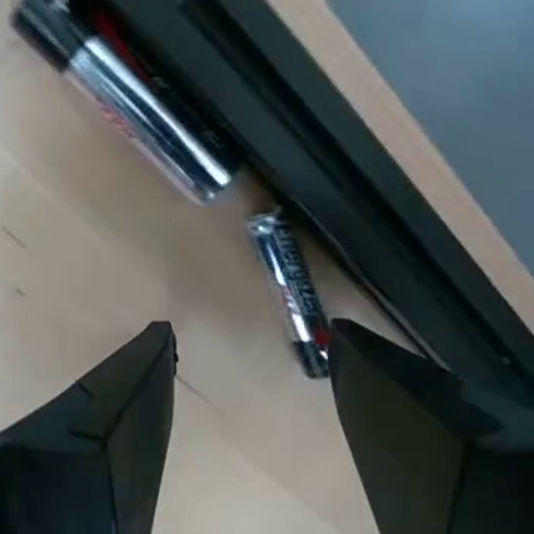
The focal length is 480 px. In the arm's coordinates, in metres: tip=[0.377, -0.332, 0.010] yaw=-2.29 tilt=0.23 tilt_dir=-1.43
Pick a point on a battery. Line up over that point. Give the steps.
Battery: pixel (276, 244)
Where the gripper would land: (244, 332)
Gap right in the picture ~ 0.006 m
Gap up in the picture ~ 0.023 m
Picture right, in the arm's axes = (cos(yaw), sin(yaw)) = (cos(-2.29), sin(-2.29)) = (-0.659, -0.752)
Picture up, in the arm's axes = (-sin(yaw), cos(yaw)) = (0.752, -0.659)
Move = gap right * picture right + gap up * picture up = 0.006 * (-0.659, -0.752) + 0.023 * (0.752, -0.659) = (0.013, -0.020) m
New position = tip + move = (0.377, -0.332) + (0.013, -0.020) = (0.390, -0.352) m
Distance to move = sqrt(0.013**2 + (-0.020)**2) = 0.024 m
Lined up already (within 0.02 m)? 0.024 >= 0.02, so no
